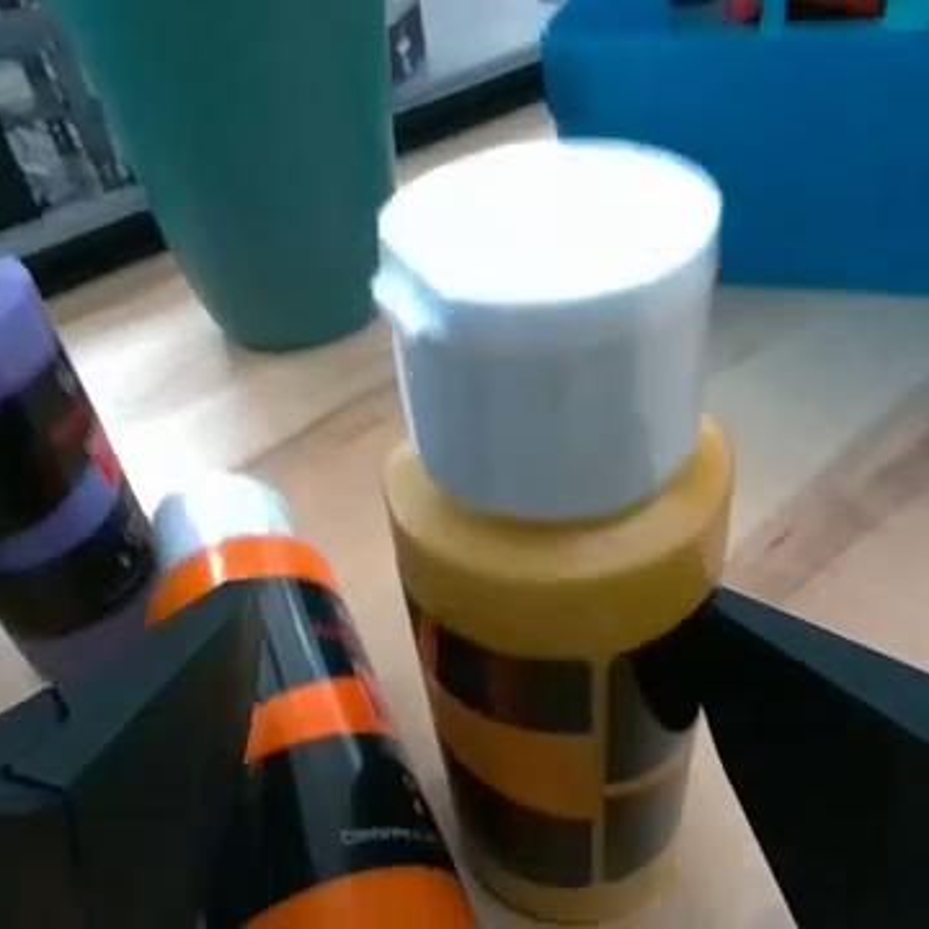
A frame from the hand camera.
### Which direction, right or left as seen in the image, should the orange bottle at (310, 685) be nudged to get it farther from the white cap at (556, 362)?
left

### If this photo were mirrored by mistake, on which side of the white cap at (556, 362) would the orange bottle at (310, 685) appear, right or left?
right

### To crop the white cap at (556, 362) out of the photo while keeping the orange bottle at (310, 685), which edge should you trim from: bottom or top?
top

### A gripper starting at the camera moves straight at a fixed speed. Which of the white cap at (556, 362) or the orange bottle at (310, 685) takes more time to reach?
the orange bottle

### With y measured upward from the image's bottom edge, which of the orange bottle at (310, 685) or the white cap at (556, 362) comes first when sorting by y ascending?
the orange bottle

